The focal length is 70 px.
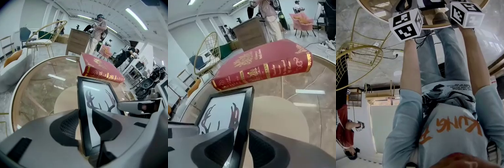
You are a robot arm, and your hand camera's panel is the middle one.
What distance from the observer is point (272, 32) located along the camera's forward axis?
1.276m

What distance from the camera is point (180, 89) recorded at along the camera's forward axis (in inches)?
63.46

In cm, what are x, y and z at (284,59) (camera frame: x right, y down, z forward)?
(6.8, -5.2, 14.4)

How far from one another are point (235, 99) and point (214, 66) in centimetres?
68.7

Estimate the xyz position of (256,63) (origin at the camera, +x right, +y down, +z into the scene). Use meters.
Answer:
(0.012, -0.050, 0.171)

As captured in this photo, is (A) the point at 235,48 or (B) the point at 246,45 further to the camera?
(A) the point at 235,48

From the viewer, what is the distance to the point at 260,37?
3.431ft

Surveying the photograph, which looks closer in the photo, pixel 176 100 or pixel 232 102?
pixel 232 102

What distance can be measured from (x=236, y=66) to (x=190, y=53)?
3.448m

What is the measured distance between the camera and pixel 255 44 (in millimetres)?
1145

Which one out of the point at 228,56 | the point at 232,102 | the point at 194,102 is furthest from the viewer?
the point at 228,56

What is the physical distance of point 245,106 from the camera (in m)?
0.134

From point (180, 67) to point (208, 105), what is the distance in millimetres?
3041

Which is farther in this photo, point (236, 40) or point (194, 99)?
point (236, 40)

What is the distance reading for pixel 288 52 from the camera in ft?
0.510

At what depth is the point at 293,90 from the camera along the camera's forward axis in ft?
2.072

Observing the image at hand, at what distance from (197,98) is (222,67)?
8.57 inches

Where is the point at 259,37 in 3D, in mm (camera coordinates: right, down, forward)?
(132, -748, 1047)

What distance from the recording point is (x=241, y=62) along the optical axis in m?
0.212

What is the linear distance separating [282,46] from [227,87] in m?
0.200

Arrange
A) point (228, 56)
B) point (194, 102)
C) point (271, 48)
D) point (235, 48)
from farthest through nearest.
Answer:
point (235, 48)
point (228, 56)
point (194, 102)
point (271, 48)

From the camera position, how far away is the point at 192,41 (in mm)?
2282

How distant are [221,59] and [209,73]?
106.84 inches
